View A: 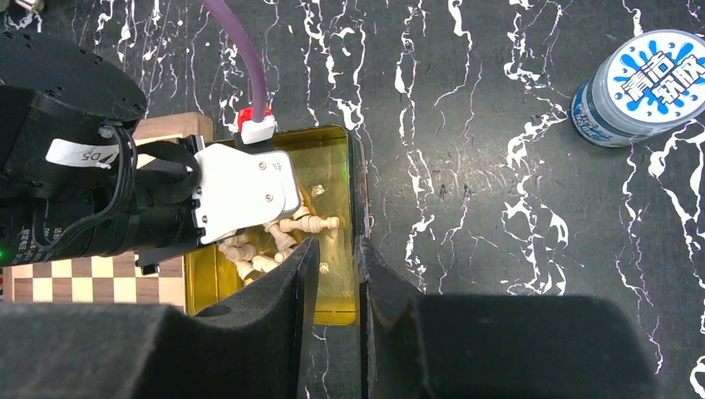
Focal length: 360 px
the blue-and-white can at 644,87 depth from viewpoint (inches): 9.1
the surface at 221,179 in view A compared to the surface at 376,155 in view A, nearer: surface at 221,179 in view A
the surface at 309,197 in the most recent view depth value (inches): 14.2
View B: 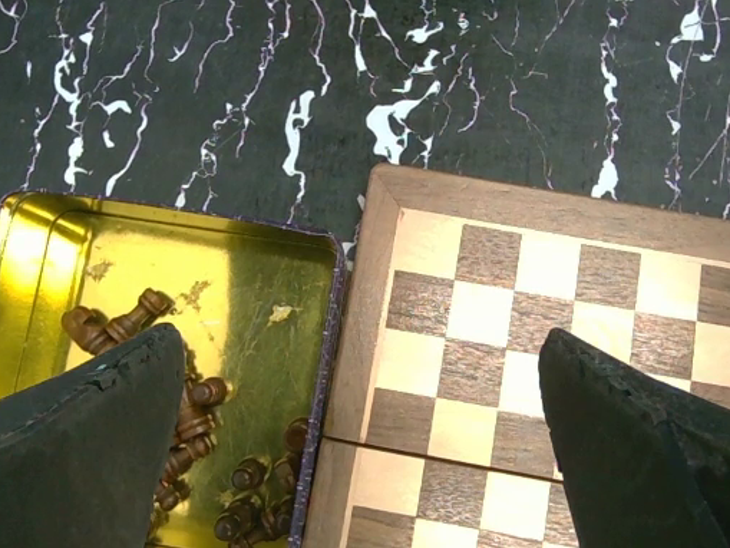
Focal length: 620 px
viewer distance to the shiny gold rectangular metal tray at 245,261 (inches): 13.5
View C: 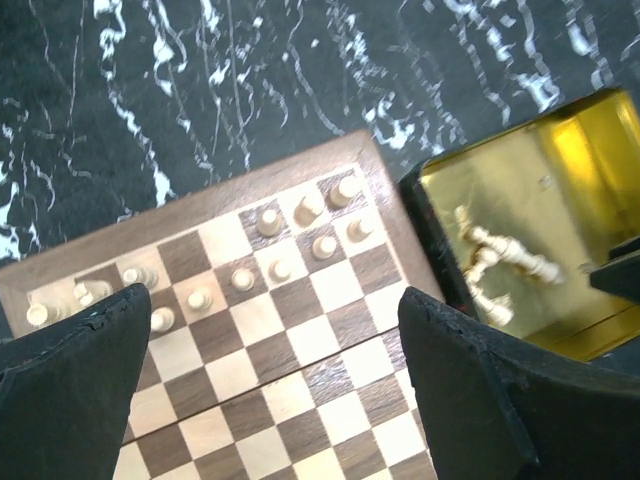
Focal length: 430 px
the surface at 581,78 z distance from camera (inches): 15.1
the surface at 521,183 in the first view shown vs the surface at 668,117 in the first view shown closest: surface at 668,117 in the first view shown
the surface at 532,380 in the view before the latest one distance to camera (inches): 12.0
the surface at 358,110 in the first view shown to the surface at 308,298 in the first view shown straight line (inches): 10.3
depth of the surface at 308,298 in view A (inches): 5.0
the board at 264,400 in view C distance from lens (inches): 11.7
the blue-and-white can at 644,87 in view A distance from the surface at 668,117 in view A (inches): 0.9
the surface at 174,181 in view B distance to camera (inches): 14.0
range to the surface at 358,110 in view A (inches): 14.0
